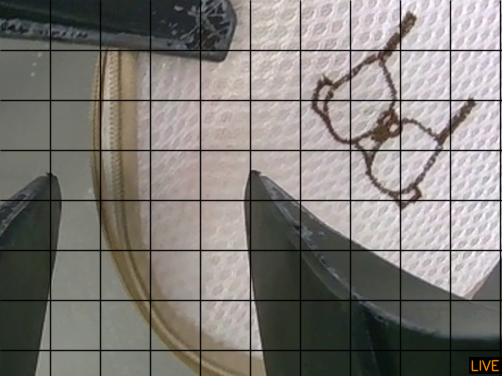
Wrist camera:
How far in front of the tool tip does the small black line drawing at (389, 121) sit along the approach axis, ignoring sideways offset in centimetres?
2.0 centimeters
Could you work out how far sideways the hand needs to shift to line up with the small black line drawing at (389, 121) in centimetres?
Right by 6.5 centimeters
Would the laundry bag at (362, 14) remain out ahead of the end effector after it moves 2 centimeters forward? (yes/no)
Yes
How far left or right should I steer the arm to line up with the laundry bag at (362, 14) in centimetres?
Right by 5.3 centimeters
